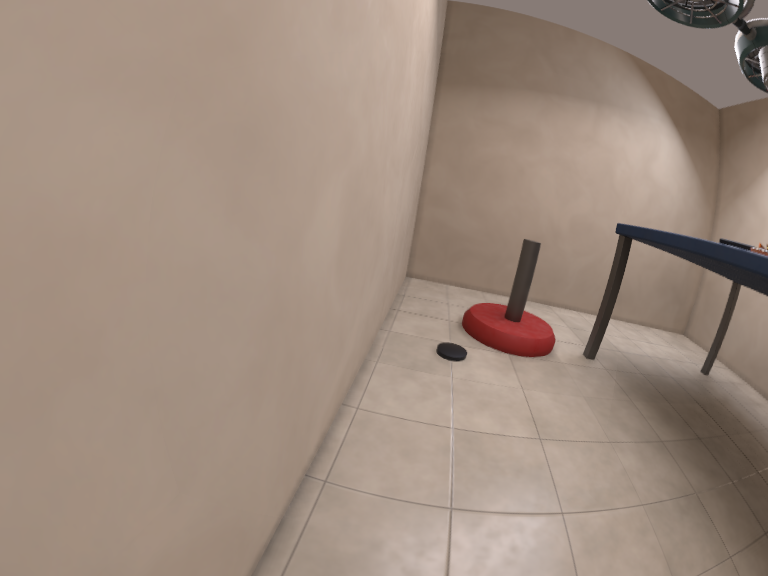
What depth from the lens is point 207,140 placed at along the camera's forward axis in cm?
18.4

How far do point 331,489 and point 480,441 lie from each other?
1.497ft

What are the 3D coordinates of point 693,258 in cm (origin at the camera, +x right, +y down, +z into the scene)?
(141.6, -13.5, 86.2)

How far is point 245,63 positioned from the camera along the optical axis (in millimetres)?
189

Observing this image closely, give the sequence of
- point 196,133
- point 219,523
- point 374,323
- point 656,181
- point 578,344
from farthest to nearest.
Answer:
point 656,181 → point 578,344 → point 374,323 → point 219,523 → point 196,133

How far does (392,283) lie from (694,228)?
305.7cm

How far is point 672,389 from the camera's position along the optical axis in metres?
1.079

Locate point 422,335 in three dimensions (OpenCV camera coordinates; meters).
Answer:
(0.187, 0.231, 1.455)

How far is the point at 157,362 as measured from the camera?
0.176 m

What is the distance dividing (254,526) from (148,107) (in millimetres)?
549

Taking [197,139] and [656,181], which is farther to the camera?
[656,181]

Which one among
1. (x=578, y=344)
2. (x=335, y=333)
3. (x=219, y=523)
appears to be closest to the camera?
(x=219, y=523)

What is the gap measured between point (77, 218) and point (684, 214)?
3538 mm

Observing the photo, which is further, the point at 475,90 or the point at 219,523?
the point at 475,90

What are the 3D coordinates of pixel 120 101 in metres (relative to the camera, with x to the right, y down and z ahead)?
(-0.147, -0.104, 0.100)

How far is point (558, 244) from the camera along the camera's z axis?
2180 mm

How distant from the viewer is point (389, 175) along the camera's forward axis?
92.8cm

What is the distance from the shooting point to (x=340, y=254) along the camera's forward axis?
0.595 meters

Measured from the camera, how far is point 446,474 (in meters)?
0.659

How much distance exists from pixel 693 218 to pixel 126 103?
3.625 meters

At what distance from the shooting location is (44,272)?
0.081m

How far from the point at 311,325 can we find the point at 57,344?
41.9 centimetres
